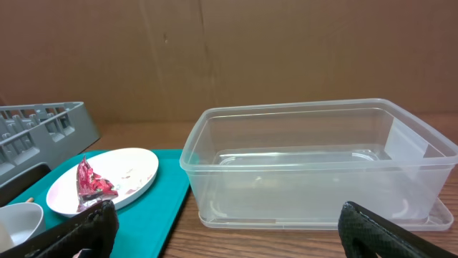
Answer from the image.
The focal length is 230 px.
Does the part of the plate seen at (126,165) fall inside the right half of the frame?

No

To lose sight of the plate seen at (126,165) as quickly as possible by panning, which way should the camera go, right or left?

Right

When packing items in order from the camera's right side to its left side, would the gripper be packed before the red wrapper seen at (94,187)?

Yes

